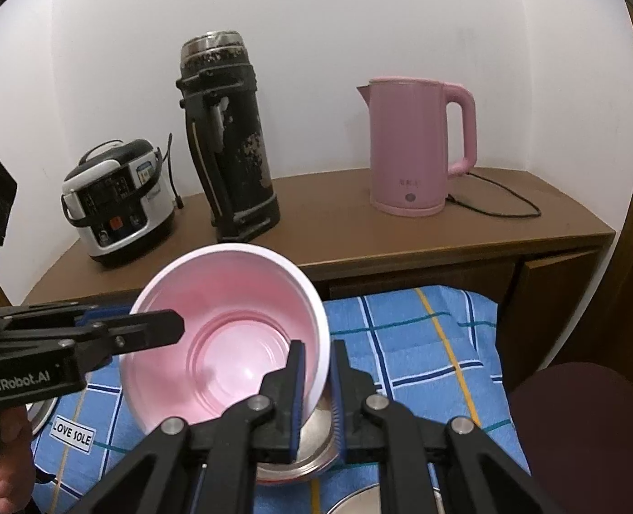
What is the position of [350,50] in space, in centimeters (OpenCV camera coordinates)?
(8.1, -50.0, 52.8)

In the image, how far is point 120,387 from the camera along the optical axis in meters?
0.263

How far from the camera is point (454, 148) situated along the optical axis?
672 mm

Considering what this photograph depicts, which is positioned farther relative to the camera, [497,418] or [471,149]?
[471,149]

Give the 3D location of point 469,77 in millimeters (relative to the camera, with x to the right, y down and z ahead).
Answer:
(413, -498, 552)

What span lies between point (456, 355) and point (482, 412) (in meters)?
0.074

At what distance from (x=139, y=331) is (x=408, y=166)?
0.421 metres

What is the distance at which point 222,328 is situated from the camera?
0.570ft

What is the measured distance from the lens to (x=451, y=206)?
1.548 ft

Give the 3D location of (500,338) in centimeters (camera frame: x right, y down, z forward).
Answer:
(39.4, 16.6, 47.8)

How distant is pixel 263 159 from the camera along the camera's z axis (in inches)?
16.28

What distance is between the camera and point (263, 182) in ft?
1.390

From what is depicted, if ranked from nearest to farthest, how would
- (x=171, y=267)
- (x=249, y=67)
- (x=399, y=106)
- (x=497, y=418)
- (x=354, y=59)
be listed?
(x=171, y=267) → (x=497, y=418) → (x=249, y=67) → (x=399, y=106) → (x=354, y=59)

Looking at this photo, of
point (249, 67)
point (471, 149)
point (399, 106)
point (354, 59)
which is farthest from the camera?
point (354, 59)

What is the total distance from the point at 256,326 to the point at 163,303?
6.2cm

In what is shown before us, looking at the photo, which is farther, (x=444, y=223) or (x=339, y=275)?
(x=444, y=223)

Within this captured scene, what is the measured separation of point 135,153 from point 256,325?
421 millimetres

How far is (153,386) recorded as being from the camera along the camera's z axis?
12.7cm

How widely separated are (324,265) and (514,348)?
1.668 feet

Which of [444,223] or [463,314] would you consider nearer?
[463,314]

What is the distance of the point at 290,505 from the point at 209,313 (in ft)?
0.578

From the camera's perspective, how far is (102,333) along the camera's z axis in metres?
0.090

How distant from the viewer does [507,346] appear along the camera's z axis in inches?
19.25
